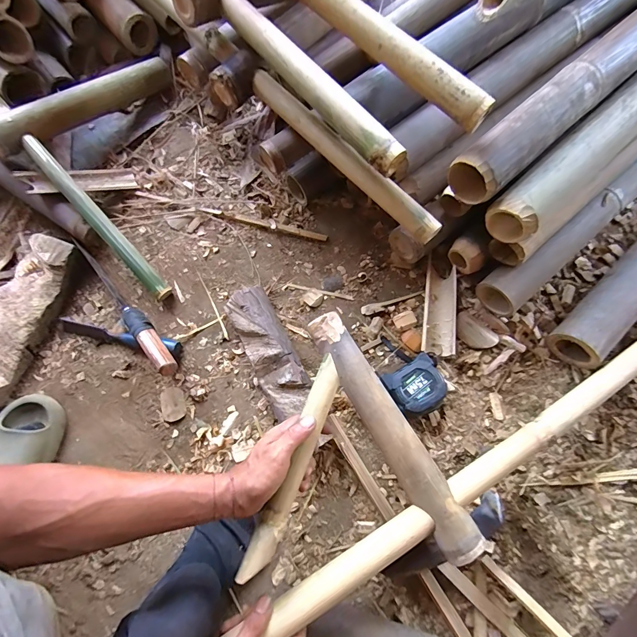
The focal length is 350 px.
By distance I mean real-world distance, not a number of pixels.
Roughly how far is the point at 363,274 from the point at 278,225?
0.186m

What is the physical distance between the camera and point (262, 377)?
1.791 feet

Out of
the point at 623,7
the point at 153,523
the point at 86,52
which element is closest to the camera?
the point at 153,523

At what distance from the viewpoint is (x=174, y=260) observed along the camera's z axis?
65.8cm

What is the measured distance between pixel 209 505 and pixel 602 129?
2.269 ft

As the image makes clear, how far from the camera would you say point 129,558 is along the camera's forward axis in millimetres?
519

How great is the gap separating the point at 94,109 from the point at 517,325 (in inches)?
33.94

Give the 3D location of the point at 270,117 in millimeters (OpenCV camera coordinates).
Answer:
(-96, -405, 710)

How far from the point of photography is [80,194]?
0.615 metres

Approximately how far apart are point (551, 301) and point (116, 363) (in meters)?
0.760

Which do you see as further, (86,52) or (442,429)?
(86,52)

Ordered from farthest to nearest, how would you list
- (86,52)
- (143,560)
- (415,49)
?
1. (86,52)
2. (143,560)
3. (415,49)

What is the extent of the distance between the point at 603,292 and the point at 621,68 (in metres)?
0.326

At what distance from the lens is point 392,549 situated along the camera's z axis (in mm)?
424

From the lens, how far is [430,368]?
54.1 cm

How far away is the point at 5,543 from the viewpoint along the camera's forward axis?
11.09 inches

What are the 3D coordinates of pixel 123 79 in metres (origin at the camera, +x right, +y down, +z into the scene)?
(-0.370, -0.454, 0.669)

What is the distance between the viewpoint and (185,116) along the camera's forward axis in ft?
2.373

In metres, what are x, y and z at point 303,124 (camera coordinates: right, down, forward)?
(-0.022, -0.286, 0.518)

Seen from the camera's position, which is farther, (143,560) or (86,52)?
(86,52)

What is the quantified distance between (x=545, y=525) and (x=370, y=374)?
1.131 ft

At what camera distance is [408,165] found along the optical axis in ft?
1.739

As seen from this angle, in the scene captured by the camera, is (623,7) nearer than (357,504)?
No
